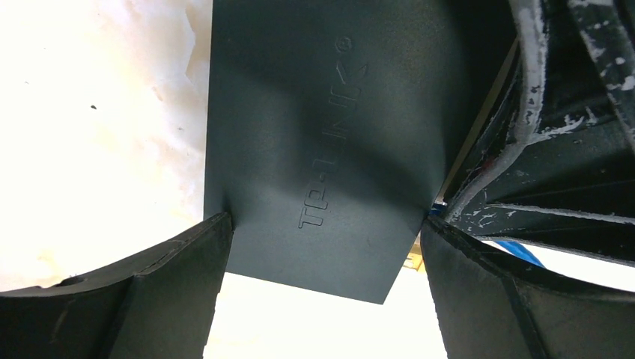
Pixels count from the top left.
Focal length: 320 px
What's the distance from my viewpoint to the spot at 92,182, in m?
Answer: 0.177 metres.
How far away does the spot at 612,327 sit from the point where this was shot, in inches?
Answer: 2.0 inches.
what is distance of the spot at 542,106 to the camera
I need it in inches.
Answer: 2.8 inches.
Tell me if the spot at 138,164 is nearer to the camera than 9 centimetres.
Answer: No.
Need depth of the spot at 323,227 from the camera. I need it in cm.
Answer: 14.8 centimetres.
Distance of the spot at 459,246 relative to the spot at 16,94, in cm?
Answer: 20.6 centimetres.
